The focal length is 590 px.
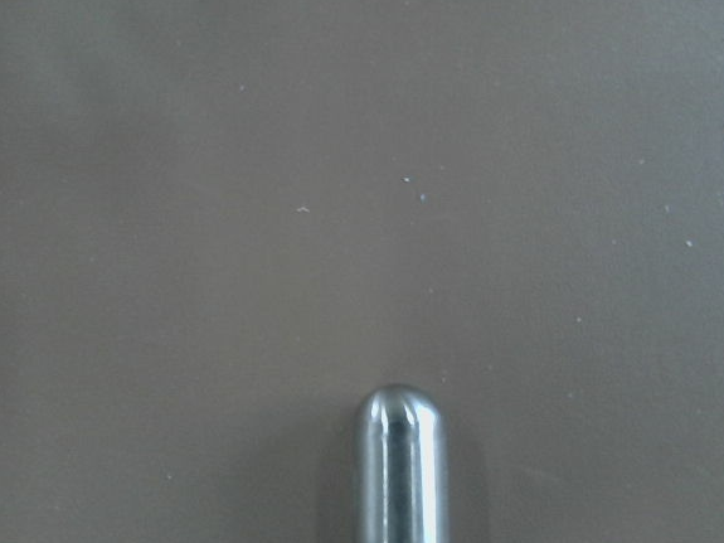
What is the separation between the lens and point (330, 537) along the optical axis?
0.524 ft

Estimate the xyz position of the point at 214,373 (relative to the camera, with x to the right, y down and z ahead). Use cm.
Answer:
(-4.2, 2.9, 16.6)

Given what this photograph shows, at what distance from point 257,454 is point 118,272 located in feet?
0.216

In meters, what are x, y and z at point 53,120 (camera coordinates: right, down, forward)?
(-0.093, -0.045, 0.176)

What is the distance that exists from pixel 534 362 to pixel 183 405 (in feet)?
0.327

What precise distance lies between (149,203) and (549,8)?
13.2 centimetres

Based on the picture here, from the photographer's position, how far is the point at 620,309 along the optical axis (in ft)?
0.541

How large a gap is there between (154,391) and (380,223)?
0.080 meters

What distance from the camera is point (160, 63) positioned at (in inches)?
6.97

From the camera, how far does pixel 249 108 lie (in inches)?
6.88

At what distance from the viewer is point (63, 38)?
179 mm

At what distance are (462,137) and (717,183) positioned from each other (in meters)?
0.074

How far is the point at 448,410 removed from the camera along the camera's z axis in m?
0.163

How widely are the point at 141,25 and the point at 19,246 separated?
0.076 meters

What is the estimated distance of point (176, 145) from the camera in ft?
0.571

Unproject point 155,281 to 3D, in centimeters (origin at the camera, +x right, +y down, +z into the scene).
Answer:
(-6.0, 0.3, 16.9)

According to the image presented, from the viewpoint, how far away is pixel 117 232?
0.562ft

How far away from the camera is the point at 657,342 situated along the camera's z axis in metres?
0.164
